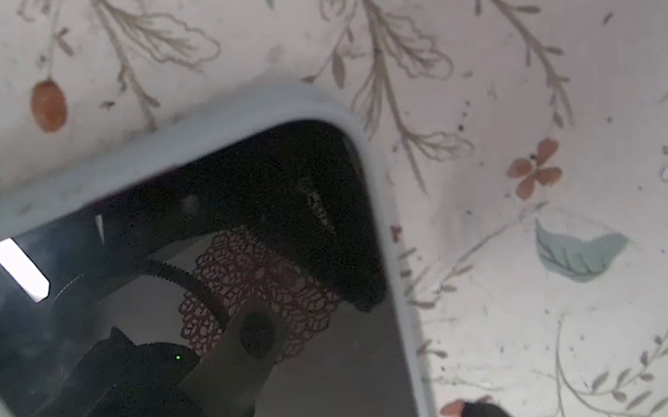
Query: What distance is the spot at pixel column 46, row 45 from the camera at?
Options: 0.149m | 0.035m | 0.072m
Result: 0.072m
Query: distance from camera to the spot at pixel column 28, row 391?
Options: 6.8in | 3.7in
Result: 3.7in
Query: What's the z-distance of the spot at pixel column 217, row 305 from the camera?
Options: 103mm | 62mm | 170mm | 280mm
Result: 103mm
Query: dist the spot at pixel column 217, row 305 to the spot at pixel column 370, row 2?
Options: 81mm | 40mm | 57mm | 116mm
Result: 57mm
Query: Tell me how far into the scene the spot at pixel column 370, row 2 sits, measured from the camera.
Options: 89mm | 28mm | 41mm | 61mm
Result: 89mm
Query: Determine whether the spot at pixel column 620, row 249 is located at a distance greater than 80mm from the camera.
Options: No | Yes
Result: Yes
